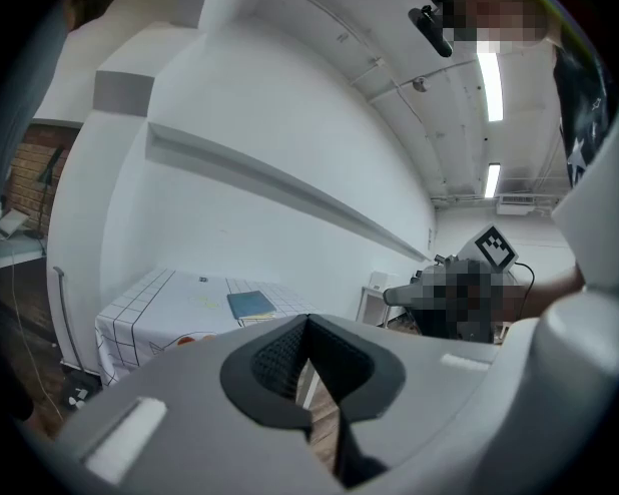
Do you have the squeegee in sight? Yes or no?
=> No.
Give a pixel on a notebook, and its distance along the optical axis in m.
=> (251, 306), 0.55 m
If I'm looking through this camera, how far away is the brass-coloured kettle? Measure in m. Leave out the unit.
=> Not found.
Estimate how far from the lens pixel (249, 141) is. Measure in m. Leave out the unit.
=> 0.73
